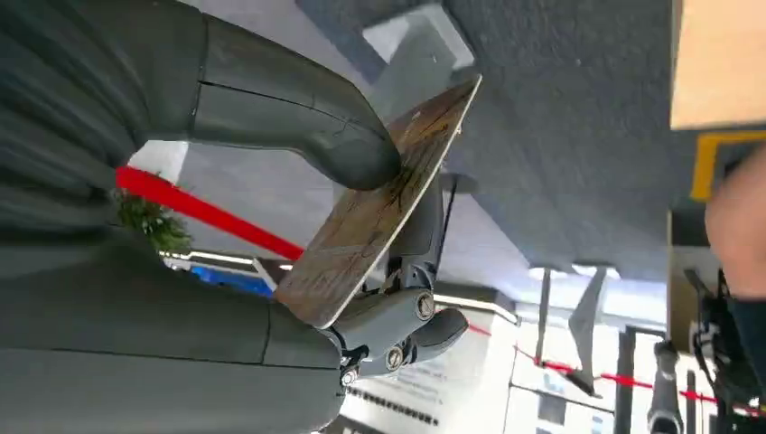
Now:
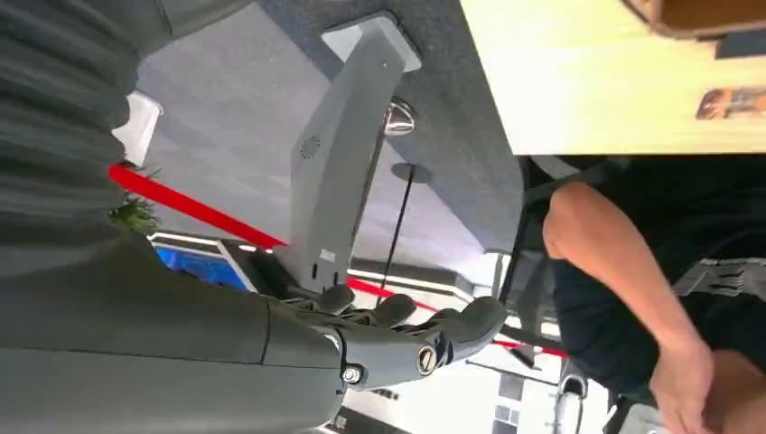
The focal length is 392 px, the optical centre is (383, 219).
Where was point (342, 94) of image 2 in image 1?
[389, 92]
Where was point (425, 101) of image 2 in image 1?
[474, 102]
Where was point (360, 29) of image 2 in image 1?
[406, 21]
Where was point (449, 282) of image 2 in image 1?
[489, 299]
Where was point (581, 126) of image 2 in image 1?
out of view
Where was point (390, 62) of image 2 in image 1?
[440, 57]
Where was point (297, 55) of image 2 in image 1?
[336, 58]
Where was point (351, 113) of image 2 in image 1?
[400, 112]
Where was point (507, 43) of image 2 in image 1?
out of view
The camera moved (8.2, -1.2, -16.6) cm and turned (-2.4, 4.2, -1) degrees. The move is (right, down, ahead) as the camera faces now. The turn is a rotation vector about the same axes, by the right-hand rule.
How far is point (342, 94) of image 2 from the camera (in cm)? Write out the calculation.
Same point in image 1: (389, 92)
Lens distortion: small
Without the rotation = (389, 92) rotated by (2.4, -4.2, 1) degrees = (363, 73)
Parallax in x = 363 - 342 = 21 px
Pixels from centre = 363 - 383 = -20 px
Depth = (focal length · move right - pixels from centre · move ahead) / parallax = (392 · 8.2 - (-20) · (-16.6)) / 21 = (3214.4 - 332) / 21 = 2882.4 / 21 = 137.3 cm
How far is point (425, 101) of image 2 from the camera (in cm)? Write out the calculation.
Same point in image 1: (474, 102)
Lens distortion: small
Without the rotation = (474, 102) rotated by (2.4, -4.2, 1) degrees = (447, 87)
Parallax in x = 447 - 425 = 22 px
Pixels from centre = 447 - 383 = 64 px
Depth = (focal length · move right - pixels from centre · move ahead) / parallax = (392 · 8.2 - 64 · (-16.6)) / 22 = (3214.4 - (-1062.4)) / 22 = 4276.8 / 22 = 194.4 cm
